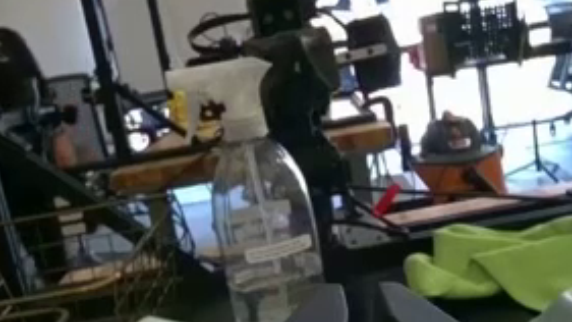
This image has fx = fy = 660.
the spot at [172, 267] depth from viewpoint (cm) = 75
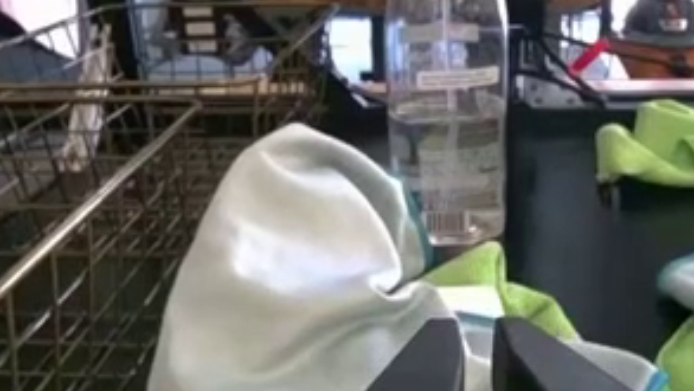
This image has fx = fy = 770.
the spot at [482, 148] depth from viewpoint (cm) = 48
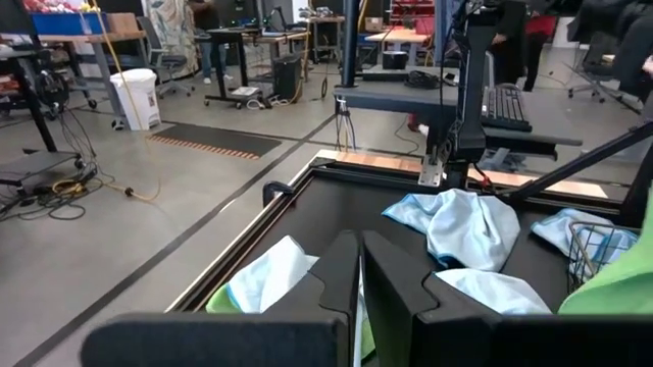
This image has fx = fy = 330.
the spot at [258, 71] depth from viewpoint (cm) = 533
